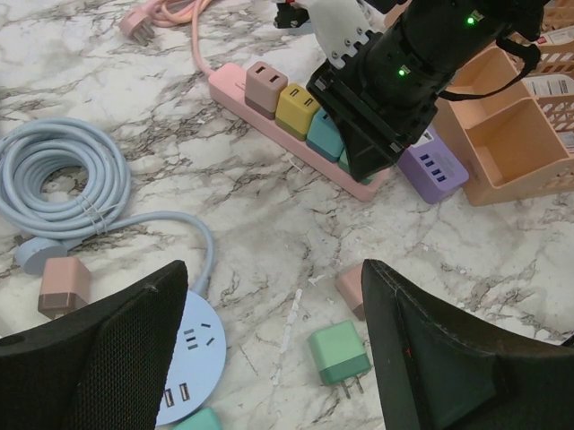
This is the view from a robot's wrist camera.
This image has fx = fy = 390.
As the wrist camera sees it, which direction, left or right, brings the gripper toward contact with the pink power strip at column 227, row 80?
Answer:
left
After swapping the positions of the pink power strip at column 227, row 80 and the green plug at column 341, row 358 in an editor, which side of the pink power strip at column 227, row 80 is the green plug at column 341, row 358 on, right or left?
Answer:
left
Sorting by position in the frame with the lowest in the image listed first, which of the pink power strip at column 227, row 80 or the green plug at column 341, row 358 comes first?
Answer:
the green plug
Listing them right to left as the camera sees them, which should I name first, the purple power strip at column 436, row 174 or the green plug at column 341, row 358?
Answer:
the purple power strip
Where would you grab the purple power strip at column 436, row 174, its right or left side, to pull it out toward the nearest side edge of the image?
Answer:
right
